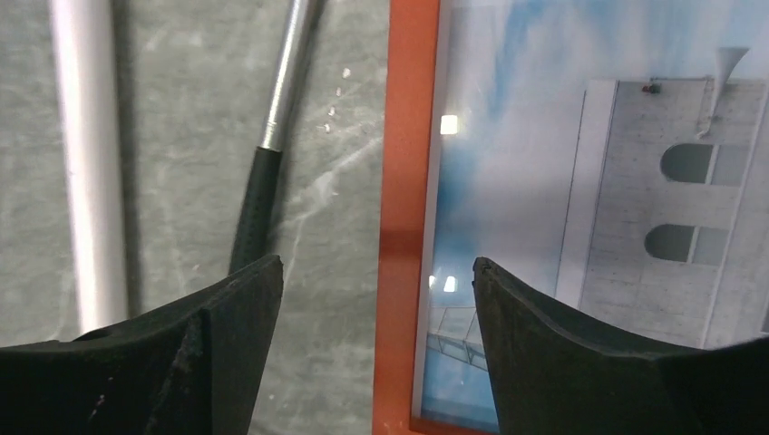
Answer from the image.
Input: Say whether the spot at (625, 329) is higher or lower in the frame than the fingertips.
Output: In the frame, the spot at (625, 329) appears lower than the fingertips.
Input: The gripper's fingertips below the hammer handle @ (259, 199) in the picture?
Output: Yes.
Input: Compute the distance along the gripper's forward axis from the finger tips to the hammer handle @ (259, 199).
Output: Around 63mm to go.
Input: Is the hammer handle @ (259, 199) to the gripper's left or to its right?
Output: For the hammer handle @ (259, 199), it's left.
